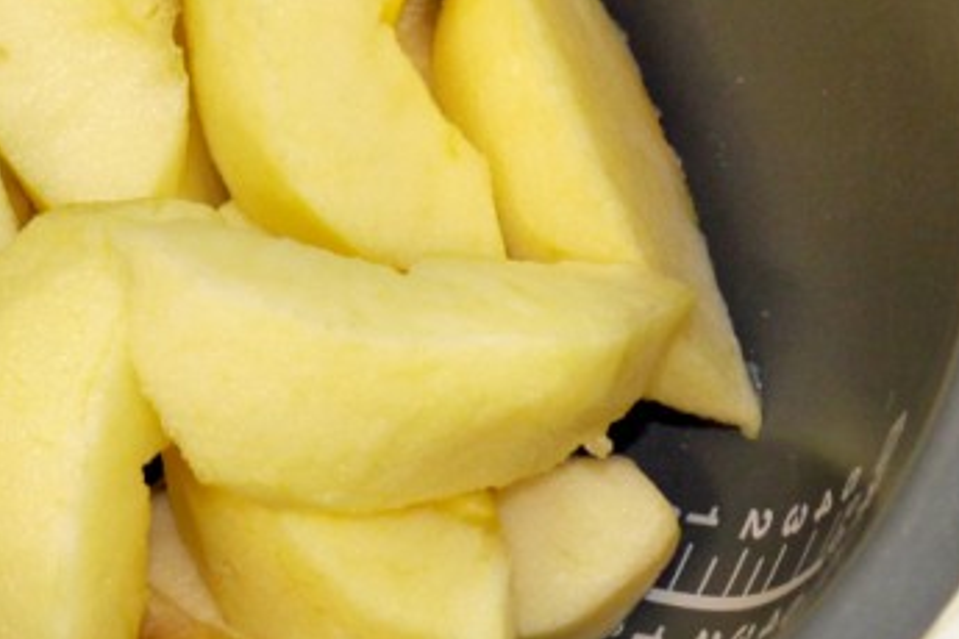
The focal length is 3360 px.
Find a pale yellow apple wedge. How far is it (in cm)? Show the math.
Position in the image: (382, 362)
Endpoints: (132, 345), (649, 373)
Size in the image = sqrt((649 - 132)**2 + (373 - 345)**2) = 518 px
Physical size ~ 6.5 cm
Depth = focal length * physical size / size in the image = 3360 * 6.5 / 518 = 42.2 cm
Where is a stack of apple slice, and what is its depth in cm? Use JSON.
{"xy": [126, 301], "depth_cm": 42.0}
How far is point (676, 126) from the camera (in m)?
0.49
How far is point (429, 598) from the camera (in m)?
0.43
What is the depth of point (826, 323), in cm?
46.2
